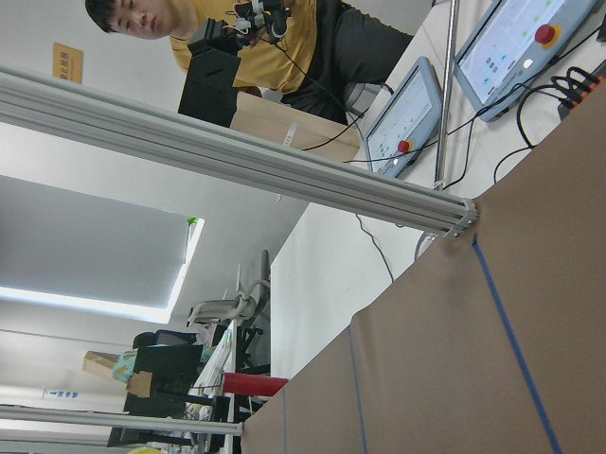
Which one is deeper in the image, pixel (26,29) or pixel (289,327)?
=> Pixel (26,29).
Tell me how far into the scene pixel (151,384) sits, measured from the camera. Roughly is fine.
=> 222 cm.
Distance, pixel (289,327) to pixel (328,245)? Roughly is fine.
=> 37 cm.
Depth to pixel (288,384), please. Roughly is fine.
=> 122 cm.
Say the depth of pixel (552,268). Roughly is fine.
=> 52 cm.
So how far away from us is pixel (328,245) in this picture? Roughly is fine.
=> 142 cm.
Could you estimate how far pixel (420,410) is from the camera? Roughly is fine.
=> 69 cm.
